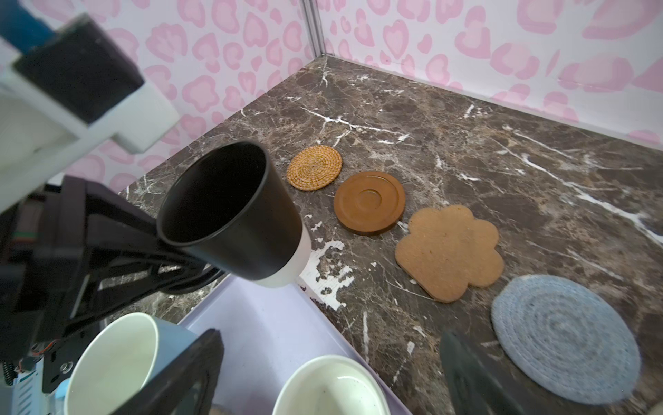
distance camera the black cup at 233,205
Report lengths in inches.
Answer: approx. 8.7 inches
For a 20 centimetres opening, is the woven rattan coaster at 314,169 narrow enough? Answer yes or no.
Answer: yes
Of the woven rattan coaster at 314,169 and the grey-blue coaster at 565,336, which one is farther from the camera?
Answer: the woven rattan coaster
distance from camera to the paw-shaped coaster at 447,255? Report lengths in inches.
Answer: approx. 11.3 inches
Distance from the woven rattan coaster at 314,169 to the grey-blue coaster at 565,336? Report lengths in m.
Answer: approx. 0.373 metres
